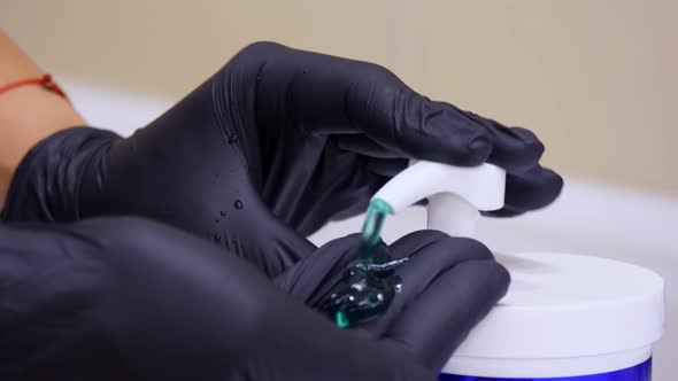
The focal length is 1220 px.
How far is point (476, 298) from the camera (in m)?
0.426
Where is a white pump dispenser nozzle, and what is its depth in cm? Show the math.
Location: (447, 193)
Opposite edges: (377, 192), (502, 196)
Apparent size = √((502 - 377)² + (196 - 192)²) = 125 px
Physical size ≈ 4.8 cm
Distance = focal length · physical size / apparent size = 1220 · 4.8 / 125 = 46.8 cm
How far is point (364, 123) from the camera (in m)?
0.483
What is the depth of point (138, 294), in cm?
34.0
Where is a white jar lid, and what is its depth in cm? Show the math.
Location: (569, 310)
Opposite edges: (449, 360), (663, 294)
Apparent size = √((663 - 449)² + (360 - 294)²) = 224 px
Physical size ≈ 8.1 cm
Distance = focal length · physical size / apparent size = 1220 · 8.1 / 224 = 44.1 cm
